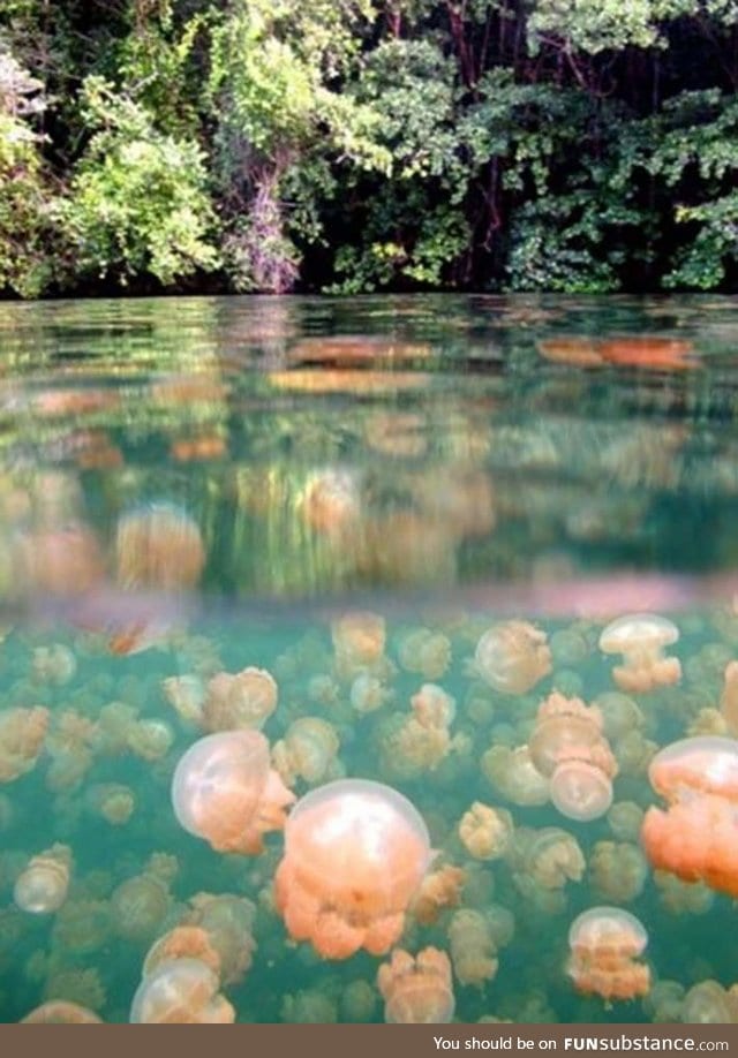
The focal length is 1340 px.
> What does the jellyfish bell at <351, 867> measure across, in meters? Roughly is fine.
0.14 m
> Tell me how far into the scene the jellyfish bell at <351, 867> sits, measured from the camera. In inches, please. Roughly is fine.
40 in
